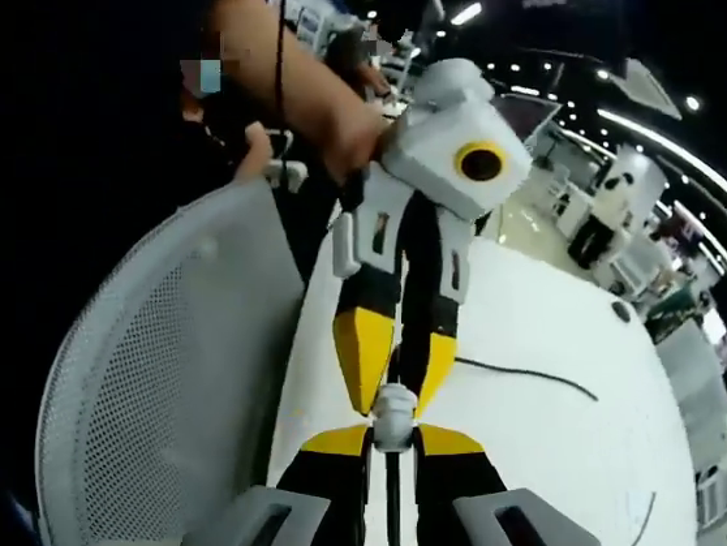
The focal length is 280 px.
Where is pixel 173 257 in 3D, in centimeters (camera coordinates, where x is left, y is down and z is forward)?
(15.2, -1.5, 18.3)

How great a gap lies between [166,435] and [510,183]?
11.52 inches

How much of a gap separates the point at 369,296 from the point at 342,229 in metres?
0.04

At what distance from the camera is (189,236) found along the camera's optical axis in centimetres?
19.8

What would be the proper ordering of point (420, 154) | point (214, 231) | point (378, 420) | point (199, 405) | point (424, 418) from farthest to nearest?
point (424, 418) > point (214, 231) > point (199, 405) > point (420, 154) > point (378, 420)

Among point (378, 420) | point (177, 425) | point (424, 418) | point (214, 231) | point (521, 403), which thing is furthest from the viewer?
point (521, 403)

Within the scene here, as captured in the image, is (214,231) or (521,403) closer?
(214,231)

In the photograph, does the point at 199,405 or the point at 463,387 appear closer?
the point at 199,405

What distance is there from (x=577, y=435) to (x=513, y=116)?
0.71 metres

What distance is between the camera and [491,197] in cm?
14.8

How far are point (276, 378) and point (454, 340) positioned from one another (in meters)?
0.21

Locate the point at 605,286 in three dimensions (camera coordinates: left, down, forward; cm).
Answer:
(-287.2, 9.7, 235.4)

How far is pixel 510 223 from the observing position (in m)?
2.98

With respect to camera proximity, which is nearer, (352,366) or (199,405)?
(352,366)

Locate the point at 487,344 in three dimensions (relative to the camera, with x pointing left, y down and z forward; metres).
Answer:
(-0.189, 0.108, 0.379)

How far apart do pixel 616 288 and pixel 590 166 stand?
3283mm

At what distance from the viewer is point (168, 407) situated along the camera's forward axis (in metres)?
0.15

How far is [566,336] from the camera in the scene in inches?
17.64

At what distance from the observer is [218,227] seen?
22.7cm

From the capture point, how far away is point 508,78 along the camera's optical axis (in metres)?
3.71

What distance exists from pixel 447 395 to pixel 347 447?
261 mm

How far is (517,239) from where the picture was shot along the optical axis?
8.954 ft

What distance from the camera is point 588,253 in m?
2.67
